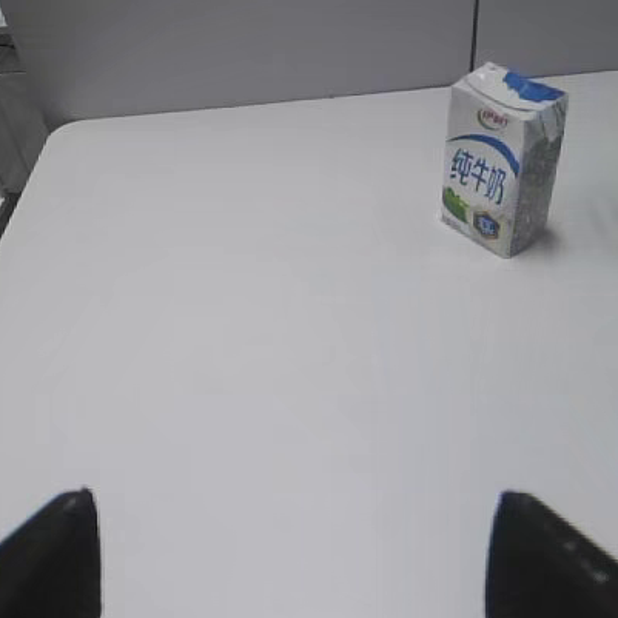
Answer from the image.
Q: How much jaw opening does the small upright white-and-blue milk carton at (503, 159) require, in inches?
A: 2.6 inches.
Q: How long is the small upright white-and-blue milk carton at (503, 159) from one end to the other, in inches?
A: 4.3 inches.
